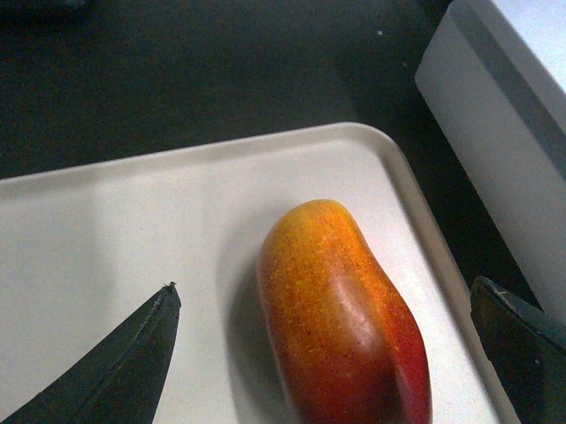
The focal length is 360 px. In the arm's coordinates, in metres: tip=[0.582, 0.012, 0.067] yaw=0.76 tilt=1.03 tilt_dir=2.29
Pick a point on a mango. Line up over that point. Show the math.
Mango: at (341, 319)
Where the gripper would land: (313, 322)
Error right in the picture ≈ 0.009 m
Error up in the picture ≈ 0.001 m
Picture right, in the arm's axes = (cos(yaw), sin(yaw)) = (cos(0.76), sin(0.76)) = (0.725, 0.689)
Picture up, in the arm's axes = (-sin(yaw), cos(yaw)) = (-0.689, 0.725)
Move = error right × picture right + error up × picture up = 0.009 × (0.725, 0.689) + 0.001 × (-0.689, 0.725) = (0.006, 0.007) m
New position = tip + move = (0.582, 0.012) + (0.006, 0.007) = (0.588, 0.019) m
Length of the move = √(0.006² + 0.007²) = 0.009 m
Already lined up (within 0.02 m)? 0.009 < 0.02, so yes
